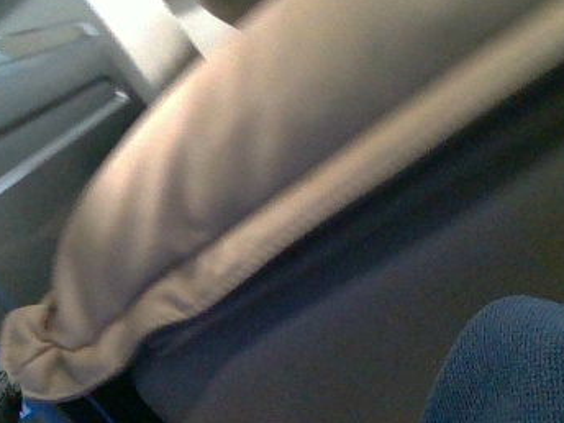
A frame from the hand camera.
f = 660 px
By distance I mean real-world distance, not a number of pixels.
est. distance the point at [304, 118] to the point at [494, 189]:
0.09 meters.
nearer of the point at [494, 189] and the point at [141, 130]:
The point at [494, 189].
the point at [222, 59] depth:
0.34 meters.
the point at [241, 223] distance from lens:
0.31 meters.
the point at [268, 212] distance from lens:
0.30 meters.
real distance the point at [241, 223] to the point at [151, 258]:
0.05 meters.
